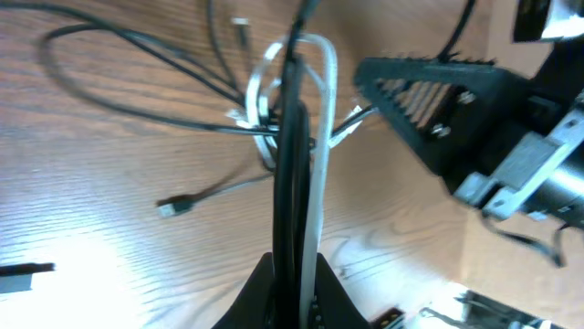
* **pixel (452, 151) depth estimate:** 16.3 cm.
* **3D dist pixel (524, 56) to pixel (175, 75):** 81.7 cm.
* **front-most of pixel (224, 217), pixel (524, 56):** Pixel (224, 217).
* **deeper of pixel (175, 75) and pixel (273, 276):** Pixel (175, 75).
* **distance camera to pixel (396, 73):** 16.9 cm.
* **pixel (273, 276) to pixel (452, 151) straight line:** 13.1 cm.
